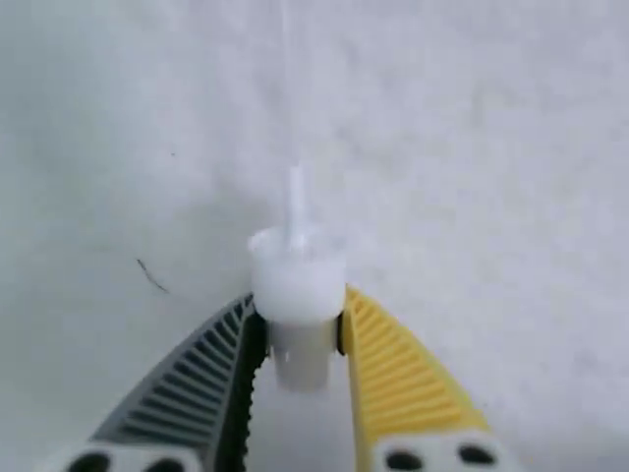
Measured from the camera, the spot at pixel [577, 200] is 13.6 cm away.
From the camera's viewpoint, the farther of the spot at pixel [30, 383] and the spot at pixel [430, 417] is the spot at pixel [30, 383].
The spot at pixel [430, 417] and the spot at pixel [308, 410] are 9.6 cm apart.
